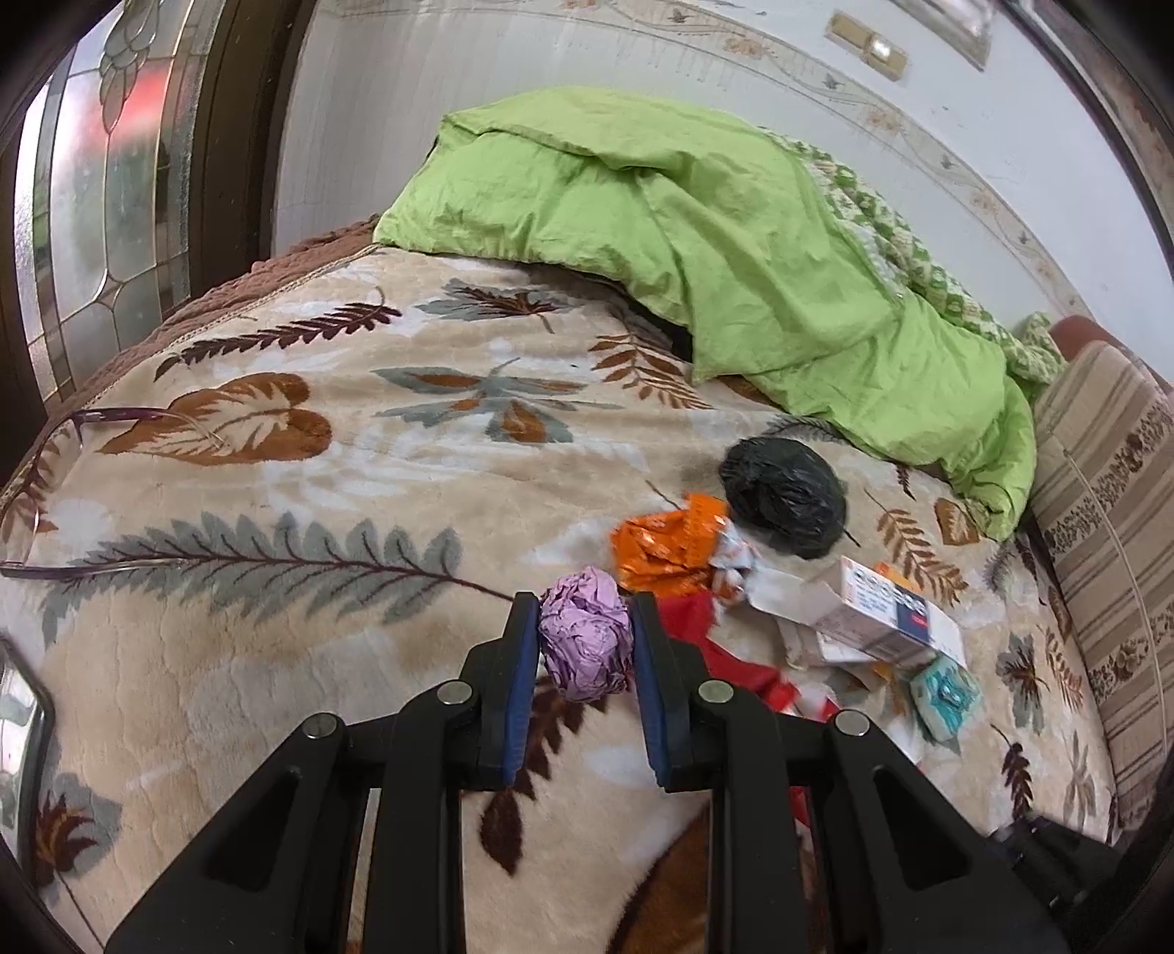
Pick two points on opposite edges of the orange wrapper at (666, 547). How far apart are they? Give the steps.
Real size ≈ 4.9 cm
Endpoints: (615, 557), (717, 539)
Size in the image = √((717 − 615)² + (557 − 539)²) = 104 px
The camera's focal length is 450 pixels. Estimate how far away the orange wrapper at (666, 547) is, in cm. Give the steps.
Distance = focal length × real size ÷ size in the image = 450 × 4.9 ÷ 104 = 21.2 cm
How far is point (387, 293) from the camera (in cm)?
40.5
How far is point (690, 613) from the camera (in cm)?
19.8
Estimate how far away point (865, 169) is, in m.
0.572
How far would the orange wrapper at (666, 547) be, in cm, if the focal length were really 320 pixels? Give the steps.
Distance = focal length × real size ÷ size in the image = 320 × 4.9 ÷ 104 = 15.1 cm
